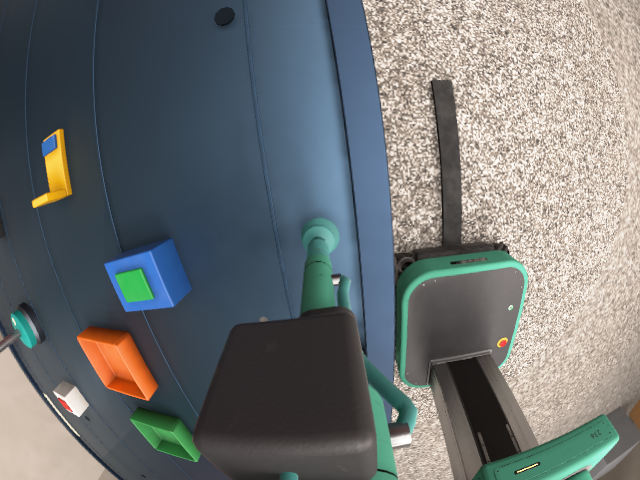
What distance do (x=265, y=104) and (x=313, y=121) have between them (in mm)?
44

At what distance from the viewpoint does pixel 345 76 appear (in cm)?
18.1

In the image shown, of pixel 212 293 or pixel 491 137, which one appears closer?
pixel 212 293

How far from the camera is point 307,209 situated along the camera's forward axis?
23.5cm

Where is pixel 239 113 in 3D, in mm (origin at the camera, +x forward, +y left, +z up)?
(213, 69, 109)

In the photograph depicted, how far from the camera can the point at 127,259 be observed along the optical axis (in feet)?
0.73

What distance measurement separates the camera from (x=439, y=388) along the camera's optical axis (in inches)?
31.08

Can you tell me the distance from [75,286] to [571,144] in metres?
1.69

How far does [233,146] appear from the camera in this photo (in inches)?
8.75

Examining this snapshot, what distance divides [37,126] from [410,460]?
2582 millimetres

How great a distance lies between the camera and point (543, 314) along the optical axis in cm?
109.6

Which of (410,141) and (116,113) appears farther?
(410,141)

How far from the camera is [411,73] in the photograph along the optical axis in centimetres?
84.4

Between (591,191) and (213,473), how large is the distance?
5.997ft

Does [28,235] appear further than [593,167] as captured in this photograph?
No

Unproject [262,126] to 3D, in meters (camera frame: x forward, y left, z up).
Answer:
(0.215, 0.048, 0.096)

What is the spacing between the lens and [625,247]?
91.7 centimetres

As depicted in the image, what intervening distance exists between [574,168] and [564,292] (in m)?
0.66

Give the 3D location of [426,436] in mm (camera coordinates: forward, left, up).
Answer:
(1456, -732, -1351)

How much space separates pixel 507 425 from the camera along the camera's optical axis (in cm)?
55.3

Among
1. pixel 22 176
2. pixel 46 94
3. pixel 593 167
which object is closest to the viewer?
pixel 46 94

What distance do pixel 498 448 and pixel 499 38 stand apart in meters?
1.44

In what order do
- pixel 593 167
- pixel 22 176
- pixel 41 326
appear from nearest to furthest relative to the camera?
pixel 22 176, pixel 41 326, pixel 593 167
